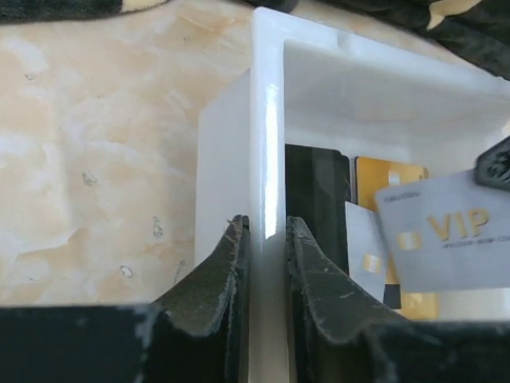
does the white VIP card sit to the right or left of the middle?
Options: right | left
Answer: right
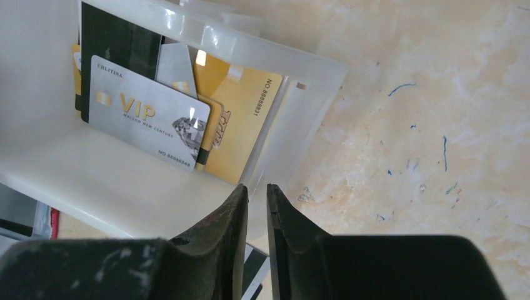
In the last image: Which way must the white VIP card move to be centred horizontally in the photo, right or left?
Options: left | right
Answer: right
